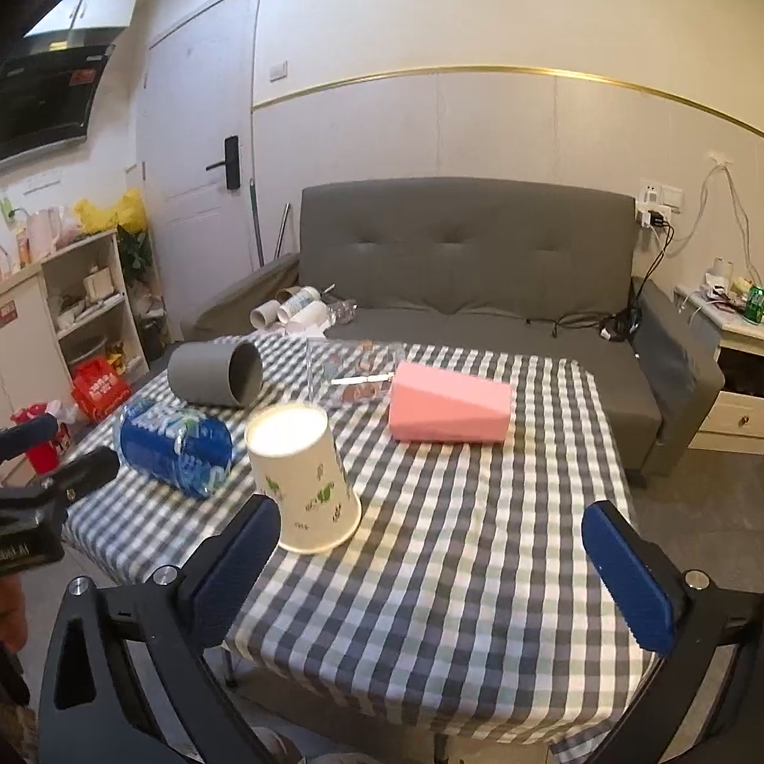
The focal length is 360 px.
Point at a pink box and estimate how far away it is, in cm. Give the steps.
Location: (447, 408)
Opposite edges: (390, 401), (510, 408)
Size in the image = √((510 − 390)² + (408 − 401)²) = 120 px
Actual size ≈ 9.6 cm
Distance from the camera = focal length × actual size ÷ size in the image = 360 × 9.6 ÷ 120 = 28.8 cm
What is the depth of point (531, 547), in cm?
22.1
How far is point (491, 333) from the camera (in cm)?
100.4
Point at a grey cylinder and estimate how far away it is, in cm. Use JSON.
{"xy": [216, 373], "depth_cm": 32.0}
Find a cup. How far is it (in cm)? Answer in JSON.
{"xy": [307, 476], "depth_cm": 19.3}
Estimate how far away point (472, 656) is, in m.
0.16
